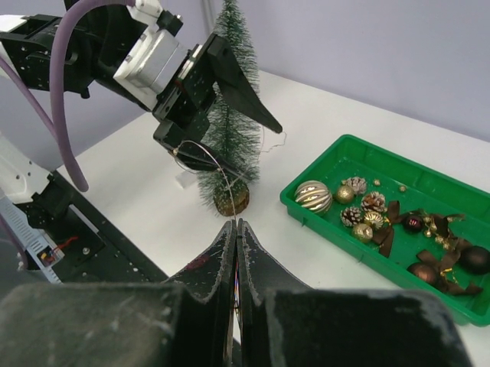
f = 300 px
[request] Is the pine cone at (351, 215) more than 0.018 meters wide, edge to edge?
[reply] yep
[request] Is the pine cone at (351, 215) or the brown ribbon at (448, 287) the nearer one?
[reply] The brown ribbon, by the look of it.
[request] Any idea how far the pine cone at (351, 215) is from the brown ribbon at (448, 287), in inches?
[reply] It comes to 7.5 inches.
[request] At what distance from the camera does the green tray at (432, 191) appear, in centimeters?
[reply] Roughly 60.4 centimeters.
